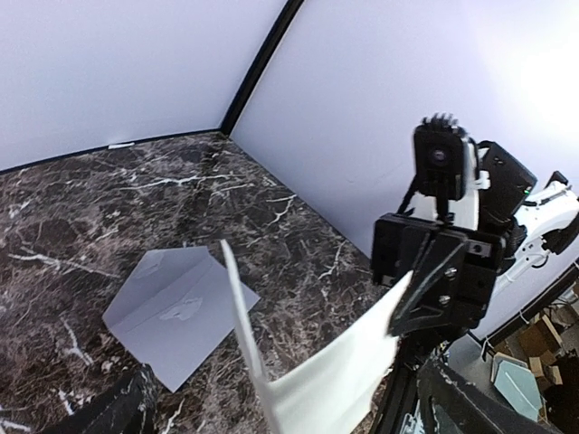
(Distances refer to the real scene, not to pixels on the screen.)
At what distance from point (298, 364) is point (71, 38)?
630 millimetres

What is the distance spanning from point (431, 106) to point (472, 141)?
56.8 cm

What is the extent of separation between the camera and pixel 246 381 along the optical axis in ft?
1.217

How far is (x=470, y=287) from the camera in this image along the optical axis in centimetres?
19.3

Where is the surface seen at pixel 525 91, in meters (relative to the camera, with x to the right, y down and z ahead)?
(0.548, -0.285, 0.510)

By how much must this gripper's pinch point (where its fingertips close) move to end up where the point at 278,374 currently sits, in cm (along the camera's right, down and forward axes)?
(-0.8, 16.6, 30.8)

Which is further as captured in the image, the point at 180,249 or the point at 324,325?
the point at 324,325

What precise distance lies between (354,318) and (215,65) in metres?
0.661

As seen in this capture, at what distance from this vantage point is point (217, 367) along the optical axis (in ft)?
1.203

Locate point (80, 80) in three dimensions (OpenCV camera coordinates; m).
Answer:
(-0.356, -0.242, 0.430)

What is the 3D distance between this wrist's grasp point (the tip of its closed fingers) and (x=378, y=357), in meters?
0.087

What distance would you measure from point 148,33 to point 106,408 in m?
0.614

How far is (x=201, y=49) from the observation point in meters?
0.619

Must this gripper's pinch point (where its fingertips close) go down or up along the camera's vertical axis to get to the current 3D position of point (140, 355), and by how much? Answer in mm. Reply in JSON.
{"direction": "down", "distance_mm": 111}

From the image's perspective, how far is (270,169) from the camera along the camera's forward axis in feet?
2.995

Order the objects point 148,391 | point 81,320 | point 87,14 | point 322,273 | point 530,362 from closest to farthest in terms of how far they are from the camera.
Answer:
1. point 148,391
2. point 81,320
3. point 87,14
4. point 322,273
5. point 530,362

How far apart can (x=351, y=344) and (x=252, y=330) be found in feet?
1.098

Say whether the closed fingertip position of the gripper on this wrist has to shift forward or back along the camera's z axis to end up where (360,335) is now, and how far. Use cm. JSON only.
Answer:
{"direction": "forward", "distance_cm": 4.4}

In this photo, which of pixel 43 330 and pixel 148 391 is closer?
pixel 148 391

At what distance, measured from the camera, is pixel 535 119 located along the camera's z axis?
0.516 meters

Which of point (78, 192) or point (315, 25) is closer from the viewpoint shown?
point (78, 192)

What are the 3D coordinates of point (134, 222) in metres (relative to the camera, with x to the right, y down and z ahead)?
(-0.243, 0.007, 0.471)

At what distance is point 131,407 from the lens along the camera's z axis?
0.242 feet

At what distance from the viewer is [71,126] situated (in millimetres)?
479

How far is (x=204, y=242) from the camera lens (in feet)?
1.714

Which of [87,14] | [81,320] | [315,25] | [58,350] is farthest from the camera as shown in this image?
[315,25]

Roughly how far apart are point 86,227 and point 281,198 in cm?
46.4
